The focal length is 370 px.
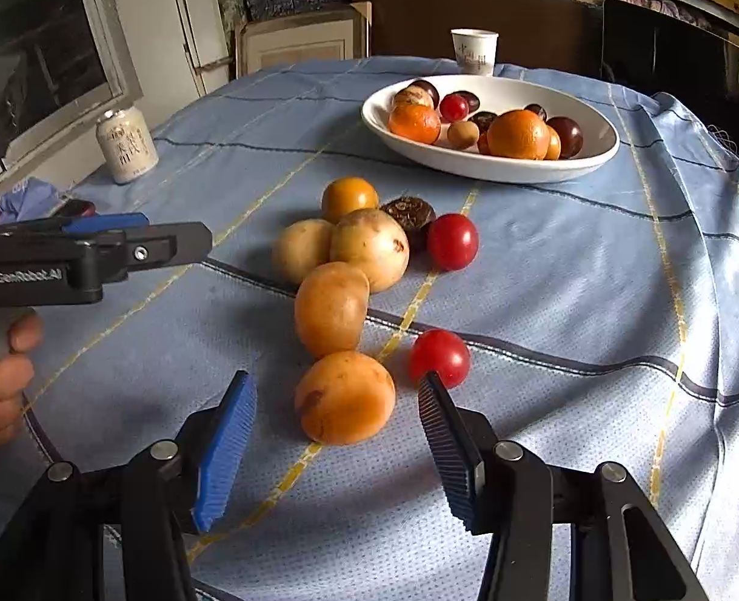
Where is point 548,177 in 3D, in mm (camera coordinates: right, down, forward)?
(136, -89, 246)

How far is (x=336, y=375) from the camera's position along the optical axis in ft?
0.46

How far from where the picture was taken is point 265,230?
0.26 m

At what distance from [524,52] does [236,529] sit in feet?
4.71

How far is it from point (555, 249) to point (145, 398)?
260 millimetres

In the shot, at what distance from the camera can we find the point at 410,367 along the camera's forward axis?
164mm

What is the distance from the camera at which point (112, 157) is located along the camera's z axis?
1.113 ft

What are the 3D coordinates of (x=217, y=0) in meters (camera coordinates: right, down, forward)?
(-0.657, -1.349, 1.172)

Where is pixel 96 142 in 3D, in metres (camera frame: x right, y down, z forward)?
(-0.982, -0.570, 0.994)

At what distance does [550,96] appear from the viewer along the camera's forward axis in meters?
0.36

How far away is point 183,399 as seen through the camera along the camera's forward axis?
16.5 cm

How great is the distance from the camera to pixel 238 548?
0.11 meters

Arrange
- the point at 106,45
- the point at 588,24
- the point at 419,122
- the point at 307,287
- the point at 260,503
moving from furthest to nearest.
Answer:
the point at 106,45 > the point at 588,24 > the point at 419,122 > the point at 307,287 > the point at 260,503

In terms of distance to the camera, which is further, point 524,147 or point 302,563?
point 524,147

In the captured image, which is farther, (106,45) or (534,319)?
(106,45)

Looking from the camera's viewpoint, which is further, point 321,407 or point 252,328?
point 252,328

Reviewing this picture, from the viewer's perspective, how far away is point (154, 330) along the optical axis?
0.20 m

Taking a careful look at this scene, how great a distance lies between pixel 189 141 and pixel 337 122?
208 millimetres

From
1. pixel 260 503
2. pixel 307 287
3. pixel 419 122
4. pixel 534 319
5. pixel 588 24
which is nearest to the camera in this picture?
pixel 260 503

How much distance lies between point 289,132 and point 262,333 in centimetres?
29.0

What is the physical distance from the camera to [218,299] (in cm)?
21.8

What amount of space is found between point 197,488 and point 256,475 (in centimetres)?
7.8

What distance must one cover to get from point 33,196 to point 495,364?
2.769 ft
